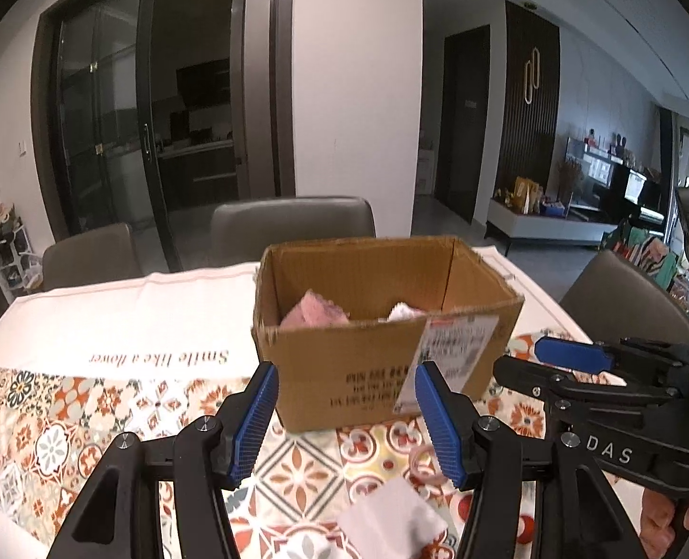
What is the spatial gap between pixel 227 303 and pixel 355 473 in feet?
1.14

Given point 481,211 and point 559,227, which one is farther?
point 481,211

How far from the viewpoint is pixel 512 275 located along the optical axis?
1.834 ft

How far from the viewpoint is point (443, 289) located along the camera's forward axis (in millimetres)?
379

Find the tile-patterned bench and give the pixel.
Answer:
[64,426]

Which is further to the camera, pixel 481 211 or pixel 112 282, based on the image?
pixel 481 211

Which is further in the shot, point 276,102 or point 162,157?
point 162,157

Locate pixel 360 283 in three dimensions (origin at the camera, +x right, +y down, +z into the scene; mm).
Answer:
(19, 5, 357)

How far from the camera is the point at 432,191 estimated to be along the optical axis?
3.44m

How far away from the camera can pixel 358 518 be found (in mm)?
197

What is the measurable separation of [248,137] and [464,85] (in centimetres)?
239.0

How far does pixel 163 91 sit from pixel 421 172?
128.03 inches

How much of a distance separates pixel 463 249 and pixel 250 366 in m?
0.31

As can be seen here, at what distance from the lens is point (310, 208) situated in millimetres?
611

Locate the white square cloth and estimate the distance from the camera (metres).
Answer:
(391, 524), 0.192 metres

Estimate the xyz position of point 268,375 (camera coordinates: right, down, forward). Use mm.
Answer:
(-29, 37, 106)

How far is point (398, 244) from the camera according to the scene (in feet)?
1.11

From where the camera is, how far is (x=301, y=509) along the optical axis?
0.21 metres

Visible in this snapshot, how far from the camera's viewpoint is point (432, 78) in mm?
2766
